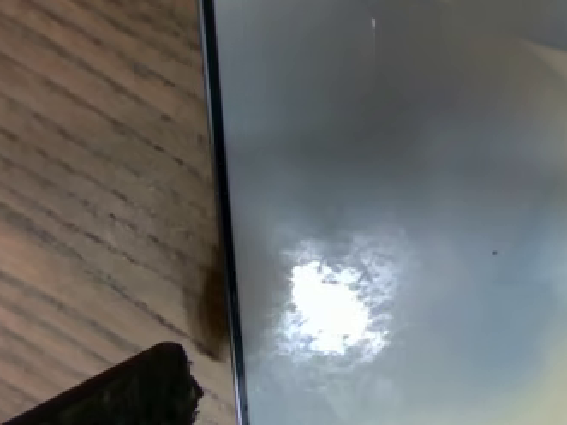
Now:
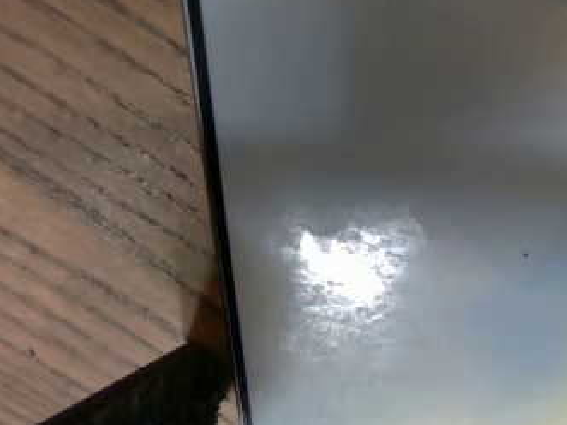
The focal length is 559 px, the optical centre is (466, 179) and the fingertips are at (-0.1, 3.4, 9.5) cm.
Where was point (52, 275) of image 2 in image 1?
[7, 293]
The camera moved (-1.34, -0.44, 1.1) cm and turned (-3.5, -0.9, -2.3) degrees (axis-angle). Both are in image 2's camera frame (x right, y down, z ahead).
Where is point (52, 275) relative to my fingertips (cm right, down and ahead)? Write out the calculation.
Match in image 1: (7, 293)
Lens distortion: small
Corrected for the turn = (7, 293) rotated by (3.5, 0.9, 2.3) degrees = (22, 239)
Shift in y = 239 - 275 = -36 px
Pixels from centre = 239 - 179 = 60 px
Depth = (focal length × move down - pixels from centre × move ahead) / shift = (559 × (-0.44) - 60 × 1.1) / (-36) = (-245.96 - 66) / (-36) = -311.96 / (-36) = 8.7 cm
Right of the camera = (x - centre x) × depth / focal length = (52 - 466) × 8.7 / 559 = -6.4 cm
Down from the camera = (y - centre y) × depth / focal length = (275 - 179) × 8.7 / 559 = 1.5 cm
From the fingertips = (right, down, depth) - fingertips = (-6.4, 1.5, 8.7) - (-0.1, 3.4, 9.5) = (-6.3, -1.9, -0.8) cm
Is that point where the fingertips would close? no
